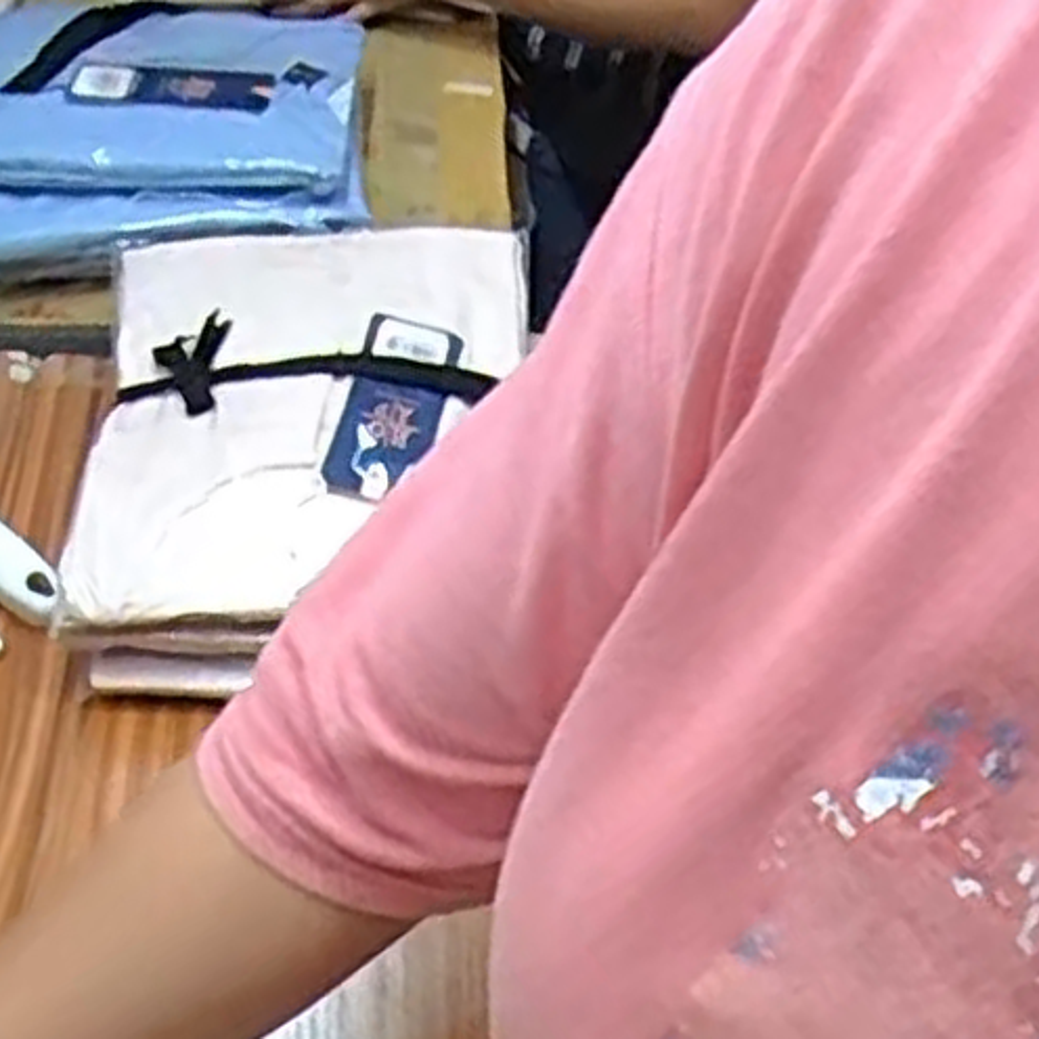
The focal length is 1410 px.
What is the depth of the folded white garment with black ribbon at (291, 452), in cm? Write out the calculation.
Edges: (113, 350), (525, 350)
Real span ≈ 19.8 cm
Span in the image = 525 - 113 = 412 px
Depth = focal length * real span / span in the image = 1410 * 19.8 / 412 = 67.8 cm
